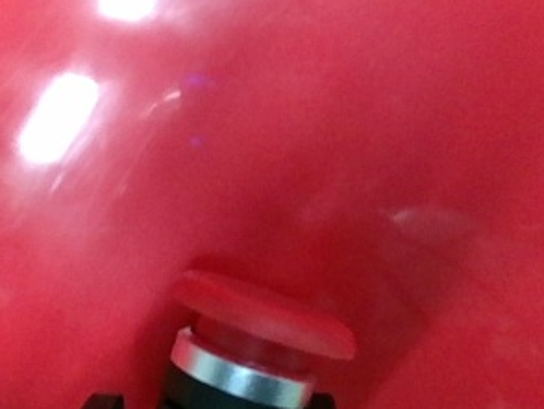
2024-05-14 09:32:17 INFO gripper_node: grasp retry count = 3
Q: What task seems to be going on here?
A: Possibly reaching for or pressing a button
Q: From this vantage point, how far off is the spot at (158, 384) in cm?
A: 16.6 centimeters
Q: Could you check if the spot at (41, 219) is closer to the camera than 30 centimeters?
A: yes
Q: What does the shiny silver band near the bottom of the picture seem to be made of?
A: Metal
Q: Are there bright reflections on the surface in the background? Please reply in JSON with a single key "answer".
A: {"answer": "yes"}
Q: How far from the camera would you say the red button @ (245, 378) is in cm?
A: 13.5 centimeters
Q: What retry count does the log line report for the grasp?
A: 3 retries
